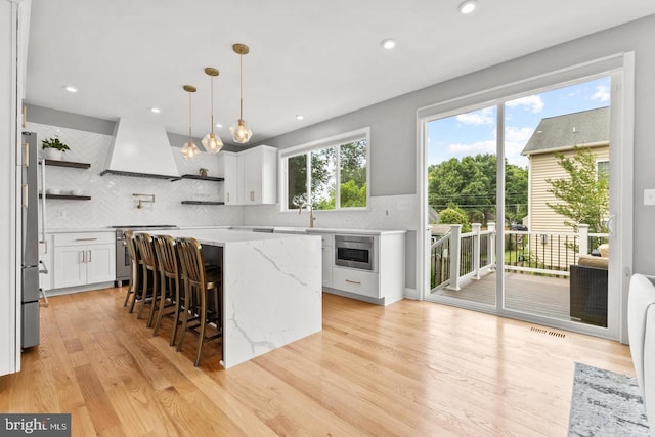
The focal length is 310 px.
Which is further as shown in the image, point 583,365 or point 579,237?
point 579,237

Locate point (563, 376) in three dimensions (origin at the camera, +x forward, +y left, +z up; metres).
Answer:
(1.99, -1.52, -1.01)

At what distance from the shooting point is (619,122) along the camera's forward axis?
2500mm

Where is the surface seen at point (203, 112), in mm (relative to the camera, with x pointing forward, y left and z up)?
(4574, 1838, 1573)

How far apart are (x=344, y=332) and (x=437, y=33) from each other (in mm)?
2715

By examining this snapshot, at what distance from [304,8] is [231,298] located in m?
2.19

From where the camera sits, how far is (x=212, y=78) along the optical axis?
3.47 metres

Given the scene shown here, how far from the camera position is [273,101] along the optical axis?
4.18m

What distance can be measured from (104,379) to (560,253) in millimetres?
3802

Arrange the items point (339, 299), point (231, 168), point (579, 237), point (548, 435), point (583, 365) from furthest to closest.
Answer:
point (231, 168)
point (339, 299)
point (579, 237)
point (583, 365)
point (548, 435)

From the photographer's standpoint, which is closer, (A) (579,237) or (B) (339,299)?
(A) (579,237)

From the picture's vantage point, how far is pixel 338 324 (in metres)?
2.99

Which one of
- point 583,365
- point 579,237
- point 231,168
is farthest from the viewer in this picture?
point 231,168

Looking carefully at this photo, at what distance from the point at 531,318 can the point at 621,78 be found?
7.20ft

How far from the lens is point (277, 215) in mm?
5824

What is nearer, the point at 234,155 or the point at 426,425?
the point at 426,425

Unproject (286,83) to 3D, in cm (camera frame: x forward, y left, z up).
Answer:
(362, 48, 158)

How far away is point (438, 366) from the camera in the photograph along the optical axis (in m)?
2.12

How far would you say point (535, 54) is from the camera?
2.93 metres

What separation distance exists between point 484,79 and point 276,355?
3356 mm

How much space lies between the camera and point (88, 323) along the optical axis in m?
2.99

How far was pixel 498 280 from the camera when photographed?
3.22m

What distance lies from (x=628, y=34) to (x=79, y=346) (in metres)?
5.05
